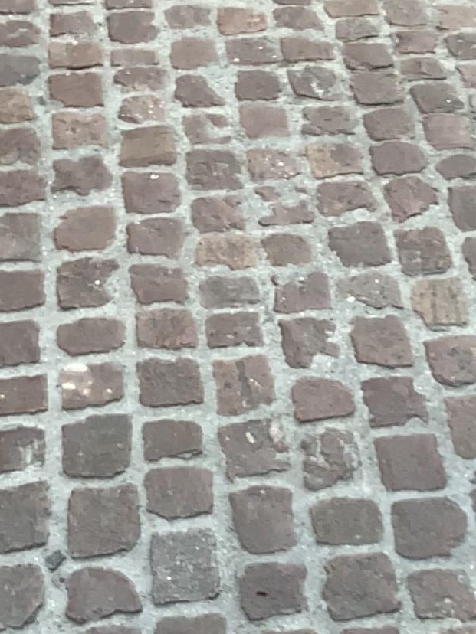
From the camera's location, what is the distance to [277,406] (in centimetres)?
174

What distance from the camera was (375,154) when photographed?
2.12 metres

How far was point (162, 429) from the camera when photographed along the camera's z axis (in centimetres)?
171

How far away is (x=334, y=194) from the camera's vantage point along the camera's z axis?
205 centimetres

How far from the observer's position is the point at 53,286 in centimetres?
189

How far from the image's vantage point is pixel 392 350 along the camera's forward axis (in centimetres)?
181

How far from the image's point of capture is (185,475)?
1657 millimetres

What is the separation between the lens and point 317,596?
153cm

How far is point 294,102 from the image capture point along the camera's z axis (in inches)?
87.2
